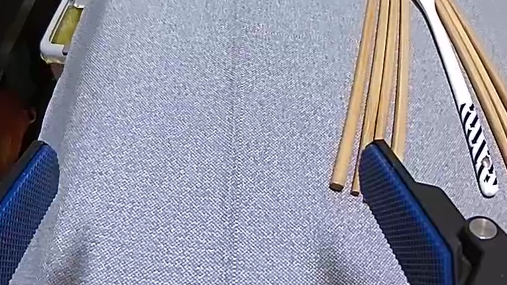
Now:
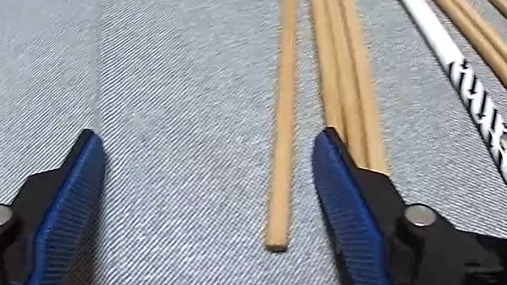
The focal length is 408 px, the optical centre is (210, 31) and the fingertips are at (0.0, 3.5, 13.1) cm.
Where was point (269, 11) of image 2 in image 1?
[350, 43]
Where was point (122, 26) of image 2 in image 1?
[250, 30]
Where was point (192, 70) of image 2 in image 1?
[295, 69]
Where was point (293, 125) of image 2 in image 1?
[355, 118]
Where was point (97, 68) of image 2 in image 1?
[232, 53]
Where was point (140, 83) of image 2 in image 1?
[261, 69]
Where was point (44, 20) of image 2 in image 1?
[191, 11]
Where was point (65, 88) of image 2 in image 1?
[208, 61]
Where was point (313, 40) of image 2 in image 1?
[377, 70]
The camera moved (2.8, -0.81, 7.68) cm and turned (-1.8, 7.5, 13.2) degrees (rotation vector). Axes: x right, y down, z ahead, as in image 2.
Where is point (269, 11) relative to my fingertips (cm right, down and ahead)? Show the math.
In image 1: (350, 43)
Lens distortion: too large to triangulate
Depth: about 17.4 cm
Right of the camera = (x - centre x) * depth / focal length = (269 - 210) * 17.4 / 408 = 2.5 cm
Down from the camera = (y - centre y) * depth / focal length = (11 - 31) * 17.4 / 408 = -0.9 cm
Offset = (right, down, depth) - fingertips = (2.5, -0.9, 17.4) - (0.0, 3.5, 13.1) = (2.5, -4.4, 4.3) cm
Would the fingertips close on that exact spot? no
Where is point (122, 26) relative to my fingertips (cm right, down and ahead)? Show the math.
In image 1: (250, 30)
Lens distortion: small
Without the rotation = (250, 30) rotated by (1.8, -7.5, -13.2) degrees = (194, 14)
Shift in x = 194 - 122 = 72 px
Pixels from centre = 194 - 210 = -16 px
Depth = (focal length * move right - pixels from centre * move ahead) / shift = (408 * 2.8 - (-16) * 7.68) / 72 = (1142.4 - (-122.88)) / 72 = 1265.28 / 72 = 17.6 cm
Right of the camera = (x - centre x) * depth / focal length = (122 - 210) * 17.6 / 408 = -3.8 cm
Down from the camera = (y - centre y) * depth / focal length = (26 - 31) * 17.6 / 408 = -0.2 cm
Offset = (right, down, depth) - fingertips = (-3.8, -0.2, 17.6) - (0.0, 3.5, 13.1) = (-3.8, -3.7, 4.5) cm
Would the fingertips close on that exact spot? no
